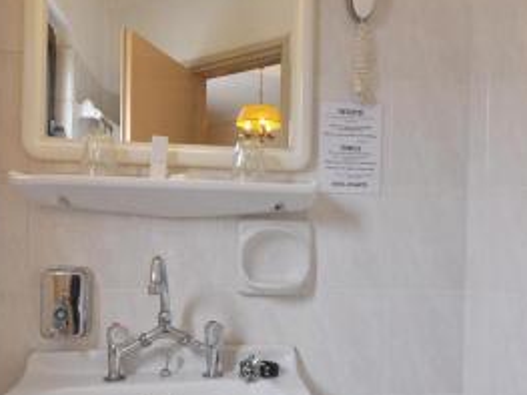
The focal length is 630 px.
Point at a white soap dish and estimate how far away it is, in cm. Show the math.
Location: (275, 257)
Edge pixels: (245, 293), (303, 221)
Size in pixels = sqrt((303 - 245)^2 + (293 - 221)^2) = 92 px
Real size ≈ 18.5 cm
Depth = focal length * real size / size in pixels = 630 * 18.5 / 92 = 126.7 cm
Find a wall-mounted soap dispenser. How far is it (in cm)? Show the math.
Location: (67, 301)
Edge pixels: (65, 337), (71, 267)
Size in pixels = sqrt((71 - 65)^2 + (337 - 267)^2) = 70 px
Real size ≈ 13.1 cm
Depth = focal length * real size / size in pixels = 630 * 13.1 / 70 = 117.9 cm
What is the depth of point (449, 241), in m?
1.323
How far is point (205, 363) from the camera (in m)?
1.210
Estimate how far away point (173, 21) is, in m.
1.216
